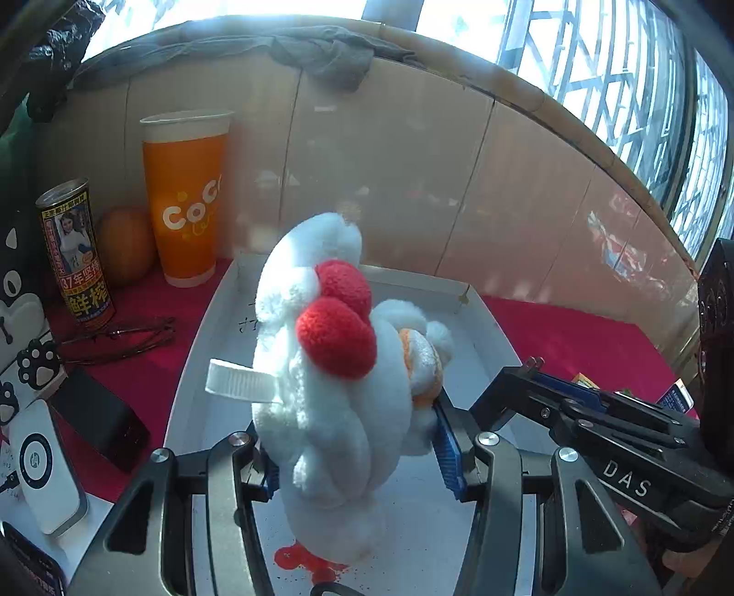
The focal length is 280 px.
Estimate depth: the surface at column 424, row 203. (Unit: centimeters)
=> 29.2 cm
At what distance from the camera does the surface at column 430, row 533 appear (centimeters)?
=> 13.3 cm
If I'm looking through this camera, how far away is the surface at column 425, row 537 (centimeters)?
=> 13.1 cm
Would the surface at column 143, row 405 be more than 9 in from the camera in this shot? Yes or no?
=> no
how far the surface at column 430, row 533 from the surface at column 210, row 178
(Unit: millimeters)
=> 312 mm
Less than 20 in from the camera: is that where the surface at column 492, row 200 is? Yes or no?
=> yes
